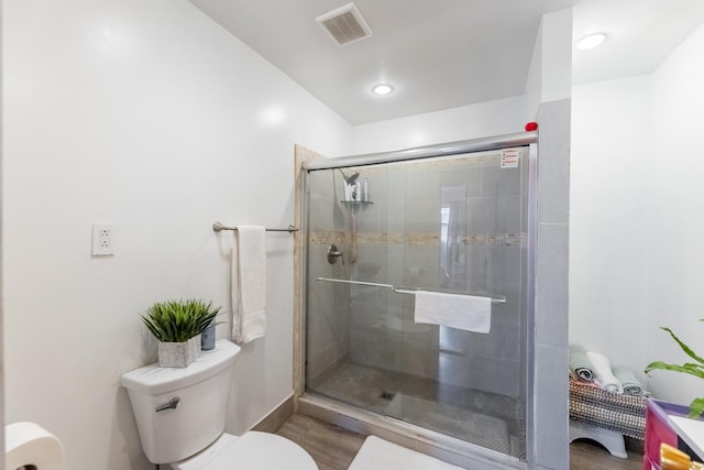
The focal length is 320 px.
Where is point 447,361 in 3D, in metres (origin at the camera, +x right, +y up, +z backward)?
(0.67, -0.90, -2.25)

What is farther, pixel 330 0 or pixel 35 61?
pixel 330 0

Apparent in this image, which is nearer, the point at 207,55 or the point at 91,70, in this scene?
the point at 91,70

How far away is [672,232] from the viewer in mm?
1818

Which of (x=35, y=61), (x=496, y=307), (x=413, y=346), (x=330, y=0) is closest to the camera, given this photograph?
(x=35, y=61)

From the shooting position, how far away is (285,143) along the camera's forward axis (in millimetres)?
2086

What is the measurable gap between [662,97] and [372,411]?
8.67 ft

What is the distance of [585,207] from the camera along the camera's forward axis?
2.22 meters

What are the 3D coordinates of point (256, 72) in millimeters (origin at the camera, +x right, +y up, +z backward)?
(-559, 956, -1863)

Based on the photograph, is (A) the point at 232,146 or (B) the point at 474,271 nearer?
(A) the point at 232,146

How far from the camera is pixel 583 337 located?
221 cm

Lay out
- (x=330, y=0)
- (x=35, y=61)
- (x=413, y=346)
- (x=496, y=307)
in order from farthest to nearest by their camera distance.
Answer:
(x=413, y=346) > (x=496, y=307) > (x=330, y=0) > (x=35, y=61)

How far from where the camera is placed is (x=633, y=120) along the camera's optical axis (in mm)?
2113

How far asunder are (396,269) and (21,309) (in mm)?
1884

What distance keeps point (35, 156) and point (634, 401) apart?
9.59 feet

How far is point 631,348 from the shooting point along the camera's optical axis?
210 centimetres

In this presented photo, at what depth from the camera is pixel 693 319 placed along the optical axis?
163cm

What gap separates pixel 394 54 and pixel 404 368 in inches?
83.5

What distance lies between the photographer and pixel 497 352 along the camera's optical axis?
2.10m

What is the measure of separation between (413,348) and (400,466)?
0.80 meters

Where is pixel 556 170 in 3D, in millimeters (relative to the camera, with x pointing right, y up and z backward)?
(969, 308, -1507)

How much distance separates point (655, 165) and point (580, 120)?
528mm

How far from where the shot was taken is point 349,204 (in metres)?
2.41
